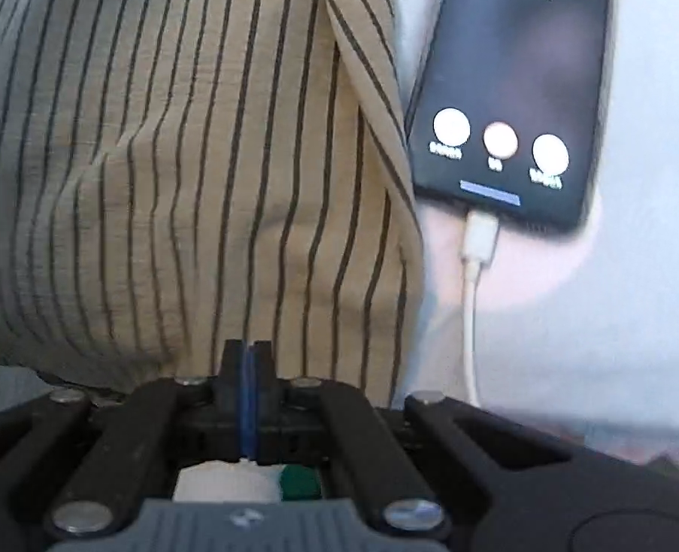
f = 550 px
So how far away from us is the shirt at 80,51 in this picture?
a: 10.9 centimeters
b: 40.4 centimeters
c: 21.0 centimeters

c

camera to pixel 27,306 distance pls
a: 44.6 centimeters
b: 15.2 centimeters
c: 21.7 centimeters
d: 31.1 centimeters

c

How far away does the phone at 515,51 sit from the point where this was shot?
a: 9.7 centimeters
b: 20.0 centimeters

b

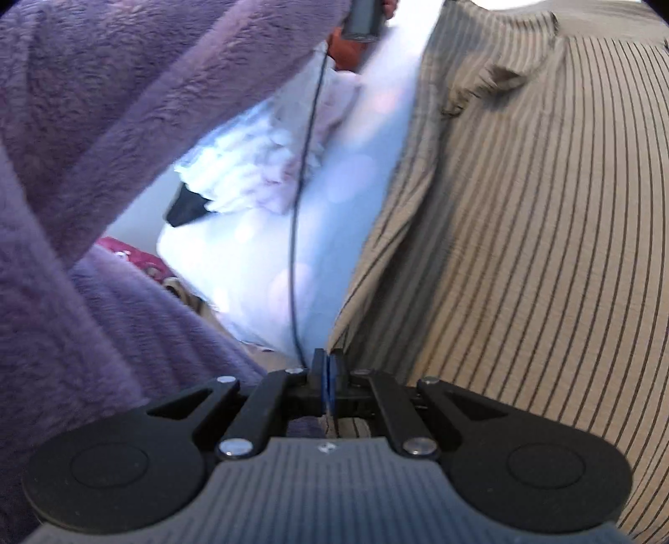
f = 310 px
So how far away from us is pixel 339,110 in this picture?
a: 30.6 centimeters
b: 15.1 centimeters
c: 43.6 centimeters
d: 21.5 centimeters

c

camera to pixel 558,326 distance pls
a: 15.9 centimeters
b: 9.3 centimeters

a

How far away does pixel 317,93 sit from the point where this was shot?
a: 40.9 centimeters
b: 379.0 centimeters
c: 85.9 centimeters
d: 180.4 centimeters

a

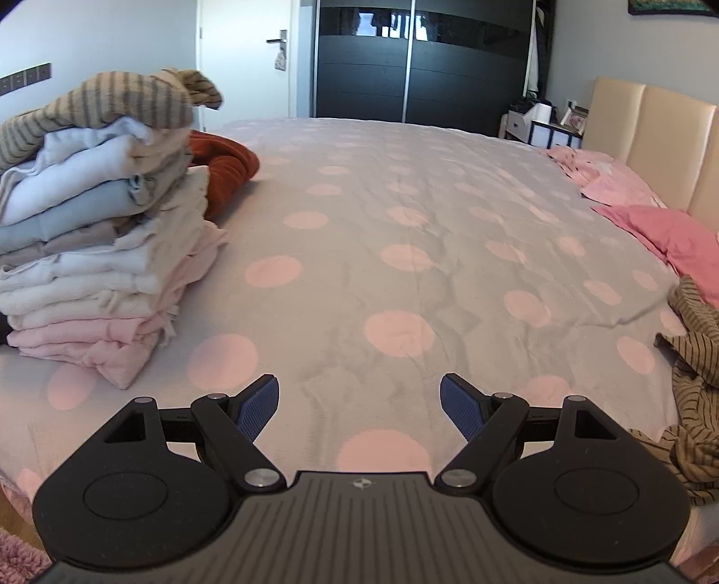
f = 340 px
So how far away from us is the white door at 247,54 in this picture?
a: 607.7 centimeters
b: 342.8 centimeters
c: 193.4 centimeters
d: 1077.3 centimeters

c

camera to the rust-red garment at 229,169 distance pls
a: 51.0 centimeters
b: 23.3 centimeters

a

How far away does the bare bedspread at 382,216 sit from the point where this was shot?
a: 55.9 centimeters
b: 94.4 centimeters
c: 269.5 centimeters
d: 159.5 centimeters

a

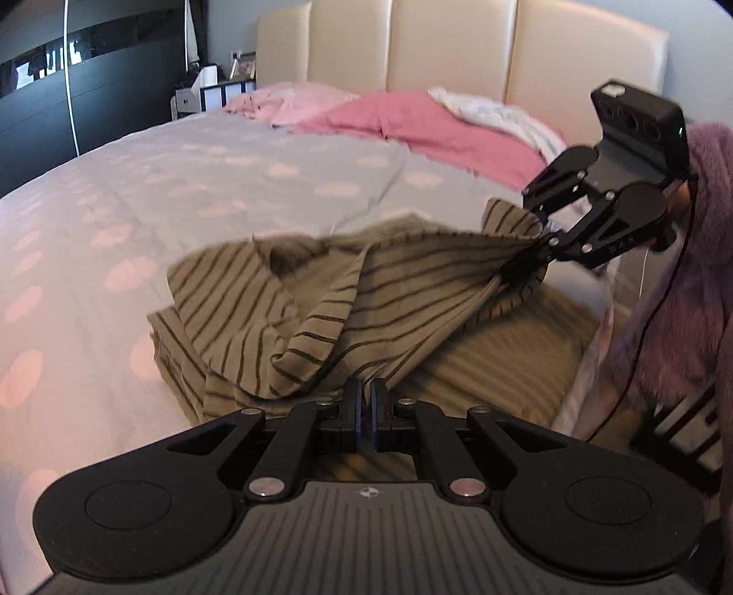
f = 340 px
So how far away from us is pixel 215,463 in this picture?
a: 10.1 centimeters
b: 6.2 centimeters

b

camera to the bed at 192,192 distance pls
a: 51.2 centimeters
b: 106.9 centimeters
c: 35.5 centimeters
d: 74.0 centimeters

a

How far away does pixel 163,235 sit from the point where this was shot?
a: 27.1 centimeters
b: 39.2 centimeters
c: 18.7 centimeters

b

